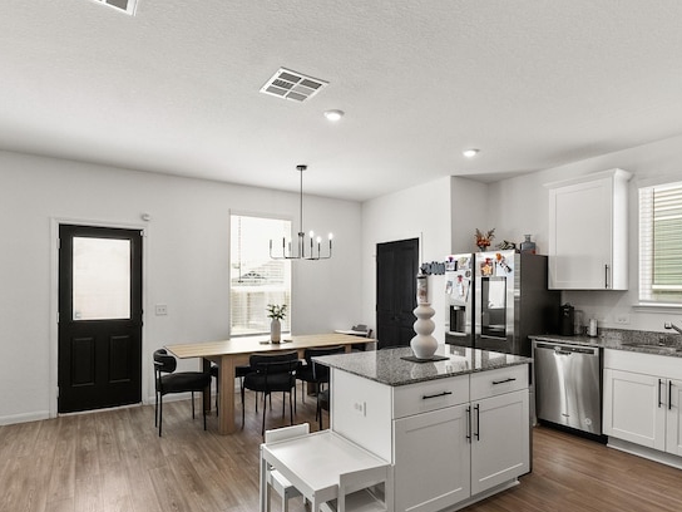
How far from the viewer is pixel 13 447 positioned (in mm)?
3817

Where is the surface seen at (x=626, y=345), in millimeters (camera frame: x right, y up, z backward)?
(2546, -800, -3926)

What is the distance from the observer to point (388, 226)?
6.68 m

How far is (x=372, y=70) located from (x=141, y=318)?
4.04 meters

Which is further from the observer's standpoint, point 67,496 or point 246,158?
point 246,158

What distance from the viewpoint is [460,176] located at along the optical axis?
220 inches

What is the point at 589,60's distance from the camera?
2.68 meters

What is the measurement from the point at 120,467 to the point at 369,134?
11.3ft

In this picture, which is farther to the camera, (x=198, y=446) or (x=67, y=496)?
(x=198, y=446)

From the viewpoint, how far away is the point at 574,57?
2.64 metres

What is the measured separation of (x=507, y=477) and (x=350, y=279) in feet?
14.5

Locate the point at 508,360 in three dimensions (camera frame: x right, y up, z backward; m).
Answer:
(1.17, -0.73, -3.08)

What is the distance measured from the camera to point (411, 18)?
227cm

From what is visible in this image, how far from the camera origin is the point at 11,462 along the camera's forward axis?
3499 mm

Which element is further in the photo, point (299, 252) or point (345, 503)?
point (299, 252)

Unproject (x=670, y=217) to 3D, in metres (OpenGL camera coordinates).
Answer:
(3.07, 0.36, -4.10)

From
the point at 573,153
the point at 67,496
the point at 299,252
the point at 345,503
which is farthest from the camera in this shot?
the point at 299,252

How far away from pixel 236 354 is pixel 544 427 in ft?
10.4

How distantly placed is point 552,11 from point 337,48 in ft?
3.72

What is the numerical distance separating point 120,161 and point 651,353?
550cm

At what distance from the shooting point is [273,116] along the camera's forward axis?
356cm

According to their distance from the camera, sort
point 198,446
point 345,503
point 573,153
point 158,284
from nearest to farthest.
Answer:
1. point 345,503
2. point 198,446
3. point 573,153
4. point 158,284

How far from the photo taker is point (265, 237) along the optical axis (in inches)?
249
